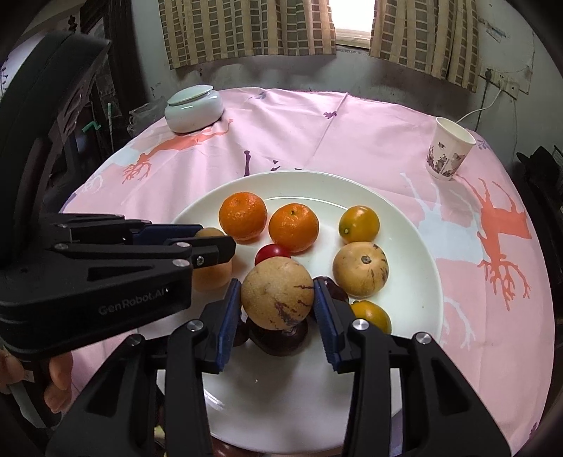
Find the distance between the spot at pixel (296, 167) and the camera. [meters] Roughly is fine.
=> 0.29 meters
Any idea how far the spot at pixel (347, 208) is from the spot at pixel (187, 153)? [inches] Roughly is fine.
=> 12 inches
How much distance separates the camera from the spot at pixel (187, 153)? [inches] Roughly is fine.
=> 14 inches
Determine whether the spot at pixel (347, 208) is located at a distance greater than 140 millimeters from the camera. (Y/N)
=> Y
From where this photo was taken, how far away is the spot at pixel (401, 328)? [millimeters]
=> 142 millimeters
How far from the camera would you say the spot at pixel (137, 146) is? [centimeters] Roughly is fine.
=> 40 centimeters
